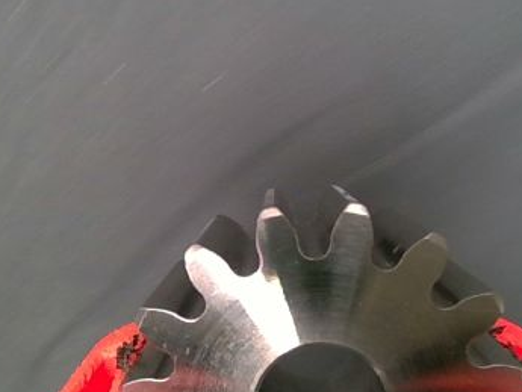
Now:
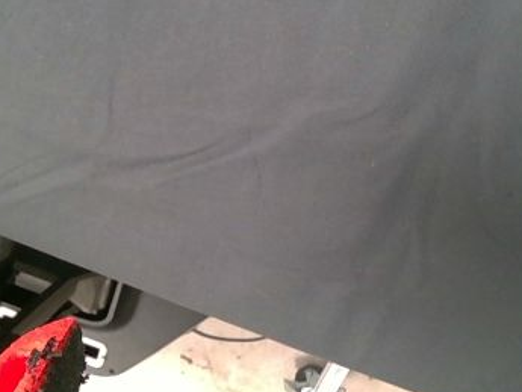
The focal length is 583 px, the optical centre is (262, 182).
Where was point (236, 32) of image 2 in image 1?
out of view
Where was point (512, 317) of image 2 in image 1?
out of view
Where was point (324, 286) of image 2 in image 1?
out of view
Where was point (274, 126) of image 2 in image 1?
out of view
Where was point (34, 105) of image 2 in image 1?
out of view
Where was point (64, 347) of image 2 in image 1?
on the gripper
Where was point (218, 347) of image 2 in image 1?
out of view
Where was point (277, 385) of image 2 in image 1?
out of view
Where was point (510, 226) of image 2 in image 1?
out of view
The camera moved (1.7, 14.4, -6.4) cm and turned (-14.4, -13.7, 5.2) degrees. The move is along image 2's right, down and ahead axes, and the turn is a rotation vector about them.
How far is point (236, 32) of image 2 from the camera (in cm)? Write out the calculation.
Same point in image 1: out of view, so can't triangulate
Depth by eye ≈ 26.2 cm
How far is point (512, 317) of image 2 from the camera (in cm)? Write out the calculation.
Same point in image 1: out of view, so can't triangulate
Depth by eye ≈ 30.6 cm
